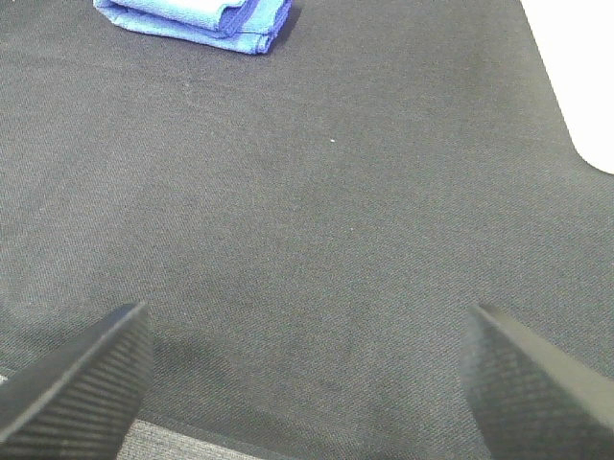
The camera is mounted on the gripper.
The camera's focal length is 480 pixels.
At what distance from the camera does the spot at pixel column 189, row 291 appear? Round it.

That's 14 in.

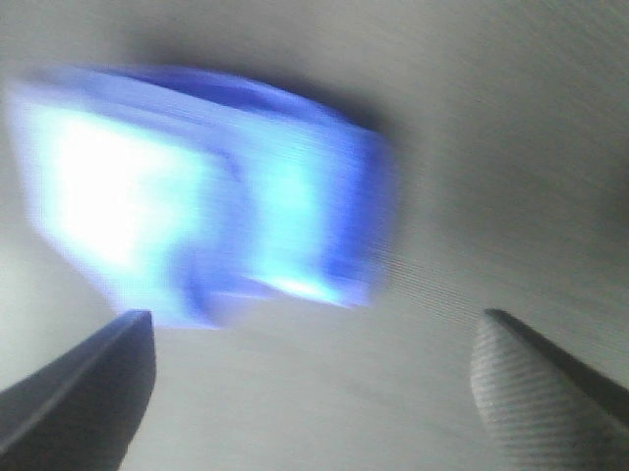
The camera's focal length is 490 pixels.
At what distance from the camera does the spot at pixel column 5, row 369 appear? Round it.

That's 20 in.

